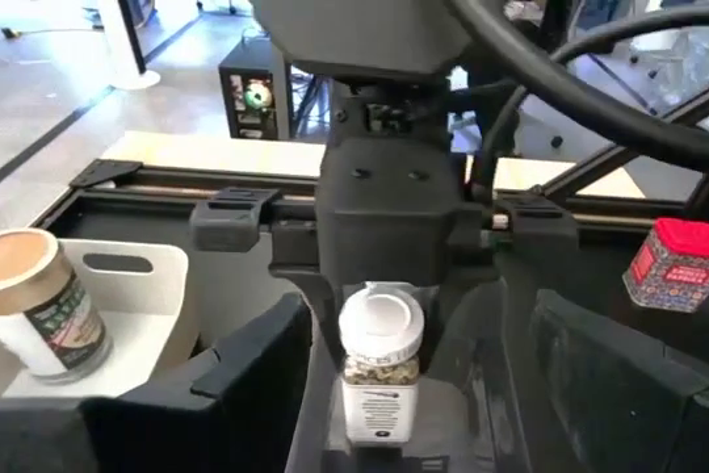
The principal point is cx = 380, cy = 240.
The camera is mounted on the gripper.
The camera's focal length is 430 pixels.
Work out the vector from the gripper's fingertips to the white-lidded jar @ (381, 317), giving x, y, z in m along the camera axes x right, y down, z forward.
(-0.010, 0.022, 0.118)

